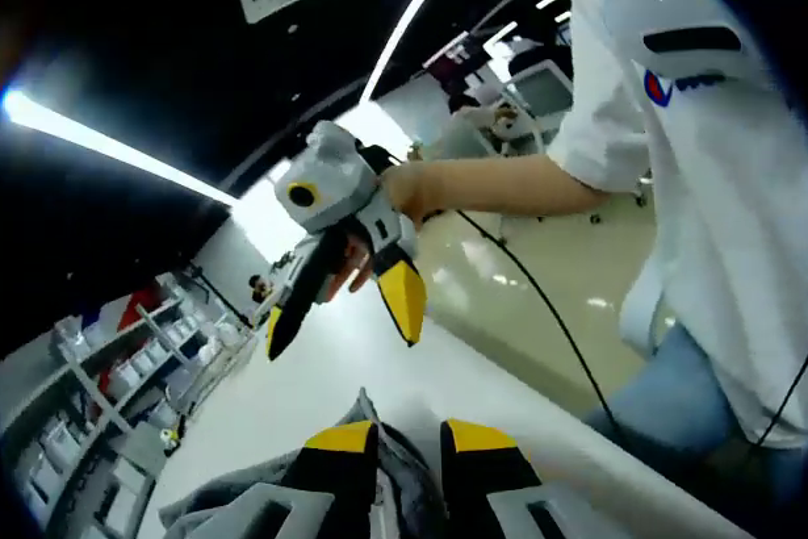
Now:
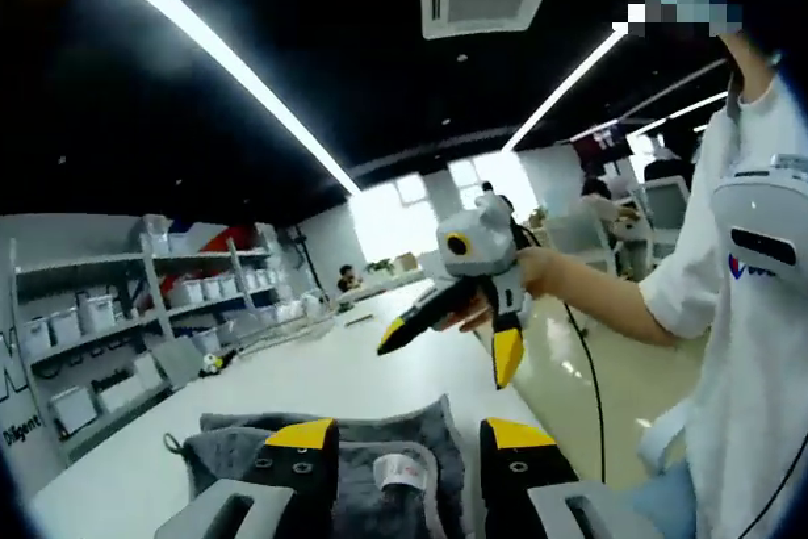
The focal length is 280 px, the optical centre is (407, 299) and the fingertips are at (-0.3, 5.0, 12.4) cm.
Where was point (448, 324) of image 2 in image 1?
[333, 289]
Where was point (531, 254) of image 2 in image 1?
[394, 173]
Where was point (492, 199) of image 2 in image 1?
[327, 128]
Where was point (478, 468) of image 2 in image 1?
[443, 470]
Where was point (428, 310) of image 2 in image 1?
[302, 285]
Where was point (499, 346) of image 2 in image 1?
[390, 289]
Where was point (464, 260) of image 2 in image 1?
[317, 210]
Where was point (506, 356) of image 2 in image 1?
[403, 299]
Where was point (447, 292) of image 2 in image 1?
[314, 255]
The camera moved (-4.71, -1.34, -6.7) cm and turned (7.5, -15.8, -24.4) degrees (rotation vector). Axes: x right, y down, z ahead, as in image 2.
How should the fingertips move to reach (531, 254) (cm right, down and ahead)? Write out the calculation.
Same point in image 1: (394, 173)
Lens distortion: too large to triangulate
Depth ≈ 29.2 cm
Right of the camera ≈ 14.0 cm
Down from the camera ≈ -5.2 cm
Offset = (right, down, depth) - fingertips = (14.0, -5.2, 29.2) - (-0.3, 5.0, 12.4) = (14.3, -10.2, 16.8) cm
Between the fingers? no
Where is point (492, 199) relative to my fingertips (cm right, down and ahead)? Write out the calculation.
Same point in image 1: (327, 128)
Lens distortion: too large to triangulate
Depth ≈ 26.6 cm
Right of the camera ≈ 8.7 cm
Down from the camera ≈ -10.4 cm
Offset = (right, down, depth) - fingertips = (8.7, -10.4, 26.6) - (-0.3, 5.0, 12.4) = (9.0, -15.4, 14.2) cm
Between the fingers? no
